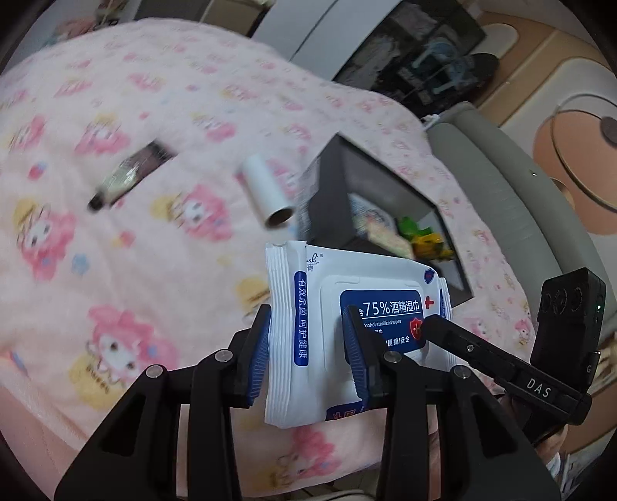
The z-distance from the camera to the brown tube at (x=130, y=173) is 8 inches.
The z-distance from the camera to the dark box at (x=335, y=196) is 11 inches.
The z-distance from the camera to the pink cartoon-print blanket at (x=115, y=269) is 6 inches.
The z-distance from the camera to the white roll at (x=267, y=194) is 11 inches.
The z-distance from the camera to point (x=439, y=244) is 15 inches.
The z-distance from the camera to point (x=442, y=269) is 17 inches.
